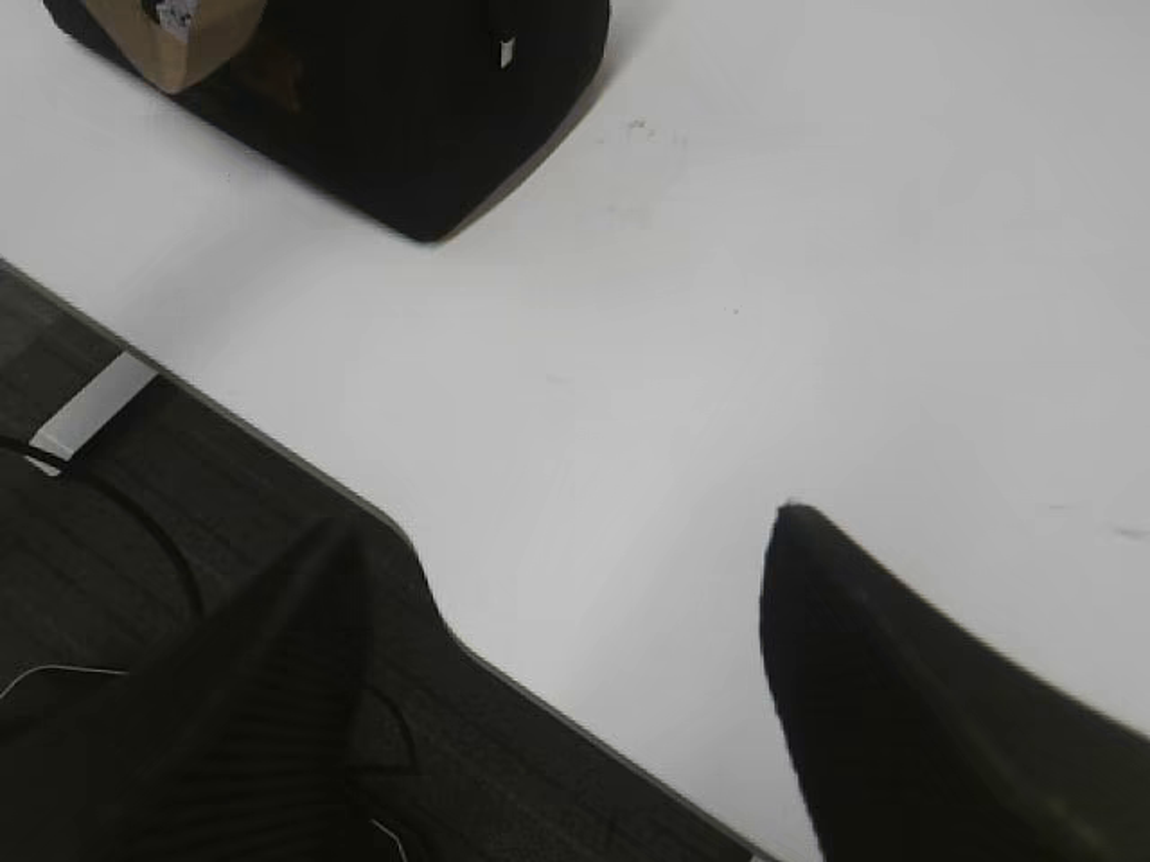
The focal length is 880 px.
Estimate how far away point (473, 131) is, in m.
0.38
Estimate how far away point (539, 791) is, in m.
0.80
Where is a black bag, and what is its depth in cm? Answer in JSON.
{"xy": [405, 106], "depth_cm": 35.7}
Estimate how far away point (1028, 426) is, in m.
0.36
